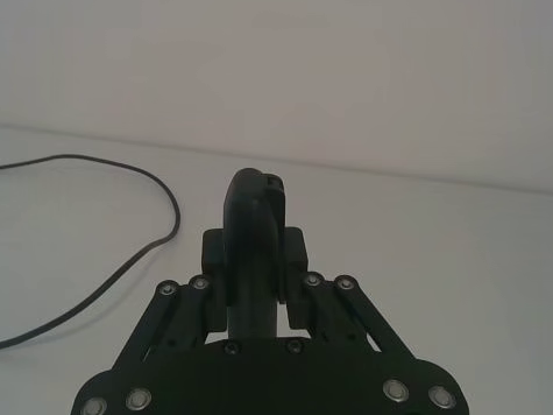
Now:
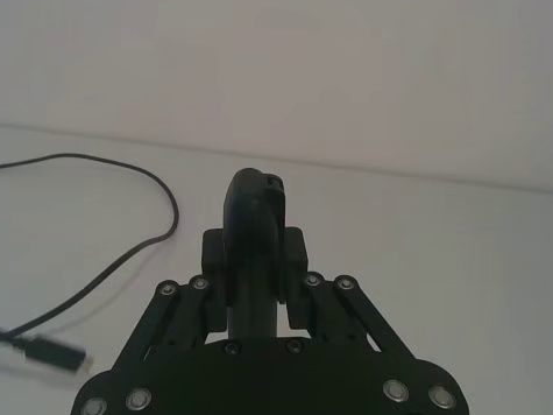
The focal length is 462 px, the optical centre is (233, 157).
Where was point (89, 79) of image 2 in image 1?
[89, 81]
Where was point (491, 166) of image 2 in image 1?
[489, 166]
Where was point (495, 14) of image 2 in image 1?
[493, 18]
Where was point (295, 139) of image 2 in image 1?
[294, 140]
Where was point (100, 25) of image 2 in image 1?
[101, 26]
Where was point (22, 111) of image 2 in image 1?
[22, 112]
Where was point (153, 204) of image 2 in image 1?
[154, 206]
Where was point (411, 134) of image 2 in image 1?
[410, 135]
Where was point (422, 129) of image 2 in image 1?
[420, 131]
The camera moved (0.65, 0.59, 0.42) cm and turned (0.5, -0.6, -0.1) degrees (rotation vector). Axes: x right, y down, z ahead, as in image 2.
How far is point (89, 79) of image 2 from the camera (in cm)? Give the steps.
Same point in image 1: (89, 81)
Lens distortion: small
Corrected for the turn = (89, 81) rotated by (-0.5, 0.6, 0.1) degrees = (95, 85)
Parallax in x = 95 − 89 = 6 px, too small to triangulate
Depth ≈ 58.6 cm
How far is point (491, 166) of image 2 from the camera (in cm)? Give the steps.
Same point in image 1: (489, 166)
Lens distortion: small
Corrected for the turn = (489, 166) rotated by (-0.5, 0.6, 0.1) degrees = (495, 171)
Parallax in y = 171 − 166 = 5 px, too small to triangulate
Depth ≈ 50.9 cm
